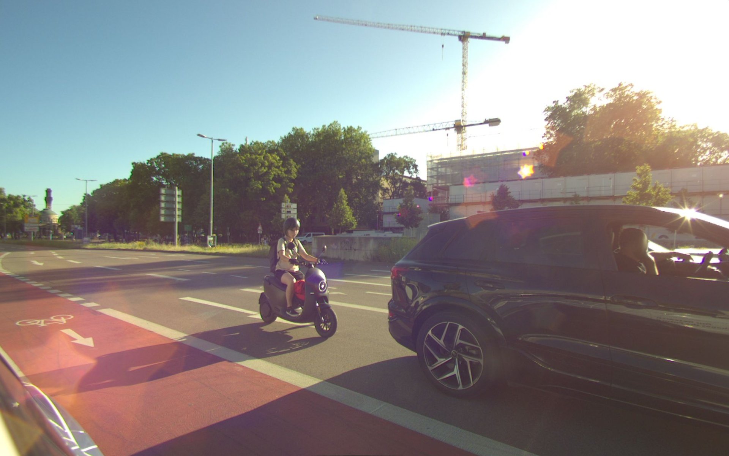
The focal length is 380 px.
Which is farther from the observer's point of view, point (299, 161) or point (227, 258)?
point (299, 161)

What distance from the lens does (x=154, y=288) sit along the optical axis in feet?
33.8

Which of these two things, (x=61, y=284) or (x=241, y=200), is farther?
(x=241, y=200)

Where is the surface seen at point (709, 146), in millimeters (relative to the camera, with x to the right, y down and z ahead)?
(48407, -10770, 52364)

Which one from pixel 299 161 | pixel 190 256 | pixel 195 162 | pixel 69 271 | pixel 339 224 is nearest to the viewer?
pixel 69 271

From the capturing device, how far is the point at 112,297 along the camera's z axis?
904 centimetres

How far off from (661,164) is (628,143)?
434 centimetres

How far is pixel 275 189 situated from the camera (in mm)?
68804

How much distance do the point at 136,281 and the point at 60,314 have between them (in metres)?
5.30

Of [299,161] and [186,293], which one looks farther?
[299,161]

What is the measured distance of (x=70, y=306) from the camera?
788cm

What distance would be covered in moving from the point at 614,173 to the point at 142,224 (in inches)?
3222

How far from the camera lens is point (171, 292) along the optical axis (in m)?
9.65

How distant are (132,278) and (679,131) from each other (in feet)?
230

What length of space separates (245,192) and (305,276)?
65.8 metres

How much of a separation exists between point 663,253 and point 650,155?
55.0 meters

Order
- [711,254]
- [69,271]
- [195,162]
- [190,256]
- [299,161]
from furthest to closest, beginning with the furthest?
[195,162] → [299,161] → [190,256] → [69,271] → [711,254]

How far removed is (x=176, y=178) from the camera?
78620 millimetres

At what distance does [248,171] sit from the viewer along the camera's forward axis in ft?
207

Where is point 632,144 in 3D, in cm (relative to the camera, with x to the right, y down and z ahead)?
(3504, -1015, 4843)

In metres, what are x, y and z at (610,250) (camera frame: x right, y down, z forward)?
(1.89, 0.17, 2.86)

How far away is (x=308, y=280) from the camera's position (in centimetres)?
592

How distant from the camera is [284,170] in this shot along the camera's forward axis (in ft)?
215
